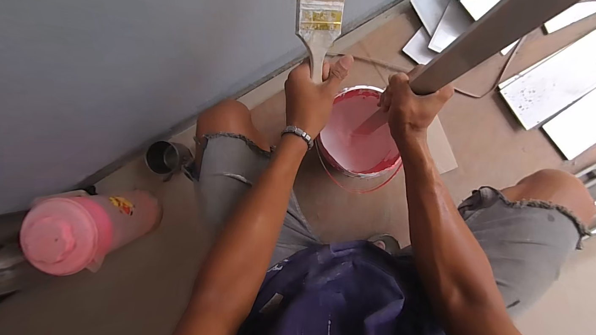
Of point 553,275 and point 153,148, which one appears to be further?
point 153,148

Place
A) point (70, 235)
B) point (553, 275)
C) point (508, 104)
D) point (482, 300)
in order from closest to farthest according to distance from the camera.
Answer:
1. point (482, 300)
2. point (553, 275)
3. point (70, 235)
4. point (508, 104)

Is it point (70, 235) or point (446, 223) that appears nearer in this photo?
point (446, 223)

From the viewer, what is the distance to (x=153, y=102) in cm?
57.2

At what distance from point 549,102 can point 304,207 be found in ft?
2.196

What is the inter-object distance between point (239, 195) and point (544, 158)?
763 millimetres

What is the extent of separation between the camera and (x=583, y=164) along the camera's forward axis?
66.0 cm

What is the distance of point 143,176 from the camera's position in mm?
808

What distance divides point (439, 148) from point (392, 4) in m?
0.398

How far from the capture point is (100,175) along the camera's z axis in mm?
760

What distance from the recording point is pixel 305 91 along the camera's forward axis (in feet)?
1.143

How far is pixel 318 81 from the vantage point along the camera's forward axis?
14.59 inches

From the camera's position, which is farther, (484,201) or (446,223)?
(484,201)

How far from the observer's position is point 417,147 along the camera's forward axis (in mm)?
368

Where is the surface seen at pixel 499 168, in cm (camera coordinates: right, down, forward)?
(52.8, 0.4, 68.2)

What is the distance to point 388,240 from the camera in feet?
2.290

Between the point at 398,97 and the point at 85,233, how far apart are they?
2.074 ft

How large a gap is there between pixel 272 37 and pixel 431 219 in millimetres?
519

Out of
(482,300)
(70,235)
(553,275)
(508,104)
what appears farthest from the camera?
(508,104)

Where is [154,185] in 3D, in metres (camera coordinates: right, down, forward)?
(-0.460, 0.059, 0.833)

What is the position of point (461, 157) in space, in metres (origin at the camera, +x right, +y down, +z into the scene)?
(0.431, -0.027, 0.687)

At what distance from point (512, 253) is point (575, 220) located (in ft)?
0.347

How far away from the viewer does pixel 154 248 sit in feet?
5.605
